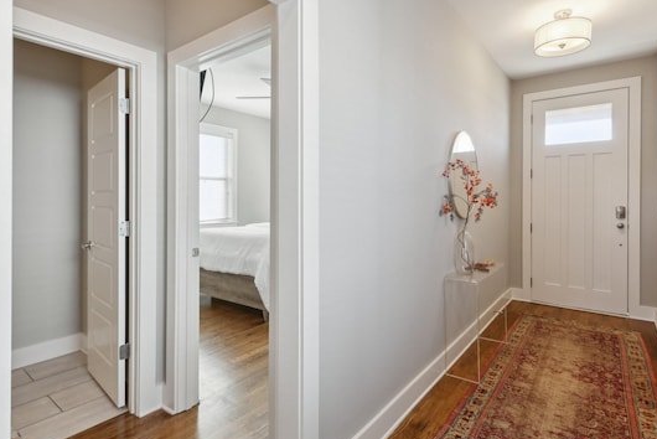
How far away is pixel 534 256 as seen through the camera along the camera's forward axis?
4.24m

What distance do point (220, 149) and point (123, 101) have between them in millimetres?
4126

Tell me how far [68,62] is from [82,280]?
1.75 metres

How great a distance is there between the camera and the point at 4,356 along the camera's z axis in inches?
33.4

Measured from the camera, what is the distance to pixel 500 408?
217 centimetres

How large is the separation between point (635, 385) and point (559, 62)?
10.0 ft

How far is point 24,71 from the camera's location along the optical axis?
2.81 metres

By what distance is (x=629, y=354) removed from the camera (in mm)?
2832

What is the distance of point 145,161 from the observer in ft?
7.05

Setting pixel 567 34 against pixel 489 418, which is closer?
pixel 489 418

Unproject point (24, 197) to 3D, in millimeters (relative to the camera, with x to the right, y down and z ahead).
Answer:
(-2233, -165, 2849)

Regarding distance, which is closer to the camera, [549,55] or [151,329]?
[151,329]

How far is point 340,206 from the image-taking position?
164 cm

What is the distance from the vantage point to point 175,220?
219 centimetres

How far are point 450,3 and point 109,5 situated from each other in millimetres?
2215

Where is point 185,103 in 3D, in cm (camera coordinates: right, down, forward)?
(-83, -68, 219)

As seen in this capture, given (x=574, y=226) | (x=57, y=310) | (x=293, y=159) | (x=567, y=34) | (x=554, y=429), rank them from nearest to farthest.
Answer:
(x=293, y=159), (x=554, y=429), (x=567, y=34), (x=57, y=310), (x=574, y=226)

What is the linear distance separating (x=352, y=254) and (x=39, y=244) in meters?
2.60

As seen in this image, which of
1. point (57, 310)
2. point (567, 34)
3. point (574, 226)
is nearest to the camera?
point (567, 34)

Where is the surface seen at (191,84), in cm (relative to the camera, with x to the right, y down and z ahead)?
(-81, -80, 222)

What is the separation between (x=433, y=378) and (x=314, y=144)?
182 cm

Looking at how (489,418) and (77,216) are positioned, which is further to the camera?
(77,216)

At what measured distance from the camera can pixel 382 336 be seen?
6.39ft
